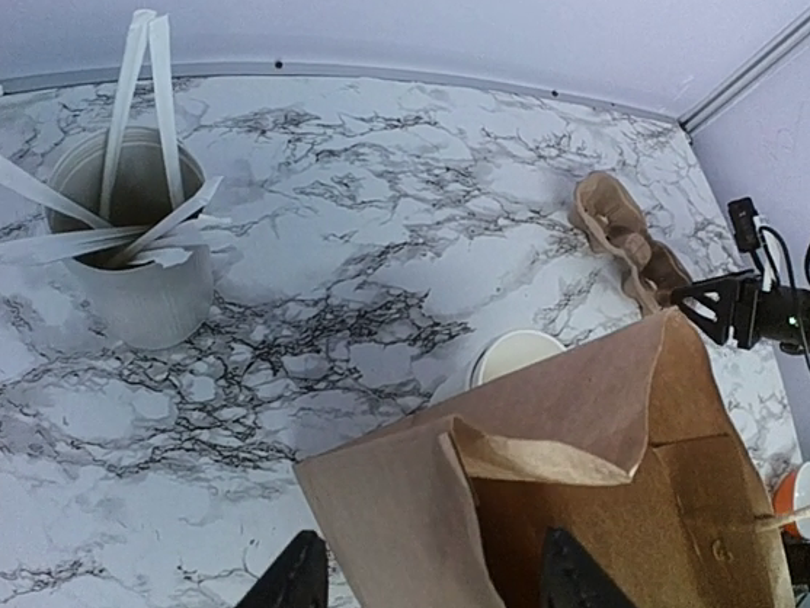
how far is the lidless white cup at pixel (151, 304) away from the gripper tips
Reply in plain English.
I estimate 26.2 centimeters.
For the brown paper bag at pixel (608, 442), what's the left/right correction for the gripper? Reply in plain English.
Approximately 5.1 centimeters right.
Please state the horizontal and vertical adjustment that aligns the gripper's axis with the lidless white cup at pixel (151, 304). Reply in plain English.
Shift 17.7 centimeters left and 3.5 centimeters down.
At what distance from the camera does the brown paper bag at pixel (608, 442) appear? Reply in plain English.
13.2 centimeters or so.
